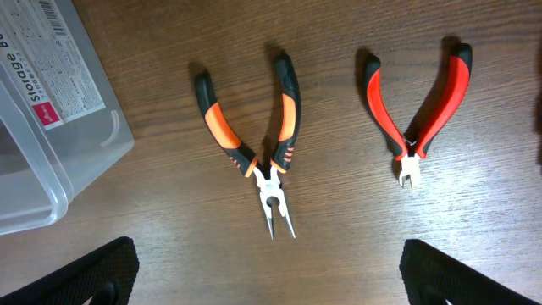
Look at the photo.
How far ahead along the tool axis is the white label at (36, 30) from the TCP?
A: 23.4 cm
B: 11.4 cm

B

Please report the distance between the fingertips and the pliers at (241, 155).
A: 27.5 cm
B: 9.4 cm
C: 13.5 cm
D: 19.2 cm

C

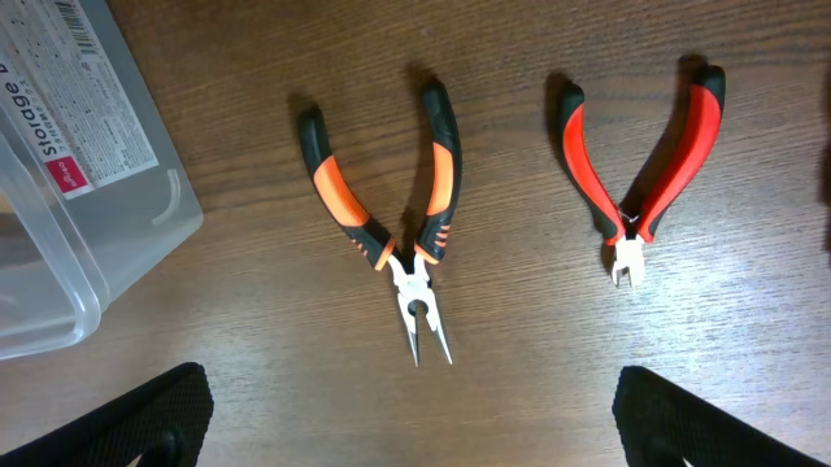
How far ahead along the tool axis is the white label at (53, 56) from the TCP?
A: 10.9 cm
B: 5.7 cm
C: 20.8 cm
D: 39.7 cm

A

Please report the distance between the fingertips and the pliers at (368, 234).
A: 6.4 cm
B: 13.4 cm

B

